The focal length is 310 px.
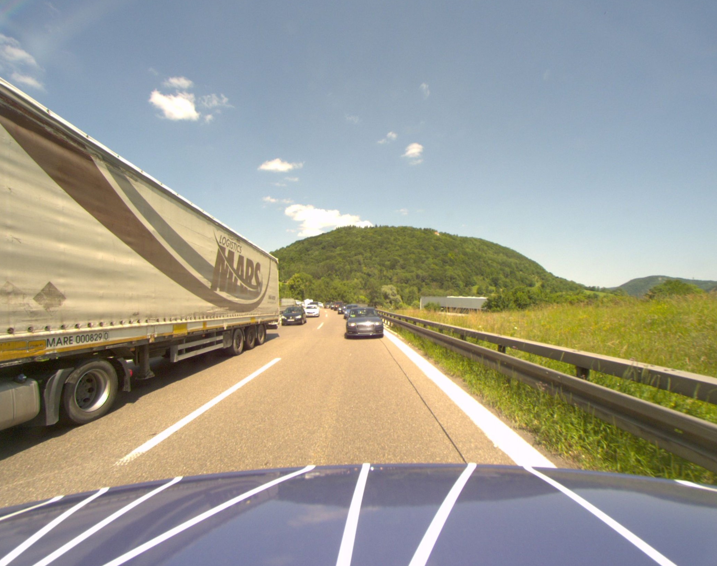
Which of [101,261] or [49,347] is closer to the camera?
[49,347]

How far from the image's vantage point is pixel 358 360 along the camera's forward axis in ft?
29.5

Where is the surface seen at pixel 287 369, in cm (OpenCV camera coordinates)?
(-189, 233, 828)

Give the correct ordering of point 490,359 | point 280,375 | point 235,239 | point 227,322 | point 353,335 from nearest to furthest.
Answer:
point 490,359 < point 280,375 < point 227,322 < point 235,239 < point 353,335

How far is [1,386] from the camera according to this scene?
404cm

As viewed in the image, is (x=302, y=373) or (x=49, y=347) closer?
(x=49, y=347)

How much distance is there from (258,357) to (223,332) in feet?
6.10

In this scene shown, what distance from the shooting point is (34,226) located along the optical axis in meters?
3.89

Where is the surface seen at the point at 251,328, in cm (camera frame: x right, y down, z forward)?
(-400, 174, 1183)

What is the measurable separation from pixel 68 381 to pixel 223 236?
590 cm

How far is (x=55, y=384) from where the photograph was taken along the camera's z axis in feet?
12.9

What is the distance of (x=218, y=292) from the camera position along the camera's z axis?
8.73 m

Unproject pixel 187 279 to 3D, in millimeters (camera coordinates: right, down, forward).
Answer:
(-3779, -55, 7099)

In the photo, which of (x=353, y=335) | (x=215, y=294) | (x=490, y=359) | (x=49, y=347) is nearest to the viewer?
(x=49, y=347)

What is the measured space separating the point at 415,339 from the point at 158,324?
8312 mm

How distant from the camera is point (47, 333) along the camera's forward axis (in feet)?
12.7

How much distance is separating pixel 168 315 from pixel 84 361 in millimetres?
2039

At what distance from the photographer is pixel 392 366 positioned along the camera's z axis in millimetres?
7996

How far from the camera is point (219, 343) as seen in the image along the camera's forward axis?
8.75 meters

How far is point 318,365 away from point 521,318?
20.5 m

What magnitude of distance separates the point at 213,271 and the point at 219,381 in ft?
9.87

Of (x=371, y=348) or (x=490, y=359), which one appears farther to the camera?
(x=371, y=348)

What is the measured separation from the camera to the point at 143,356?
6224 millimetres
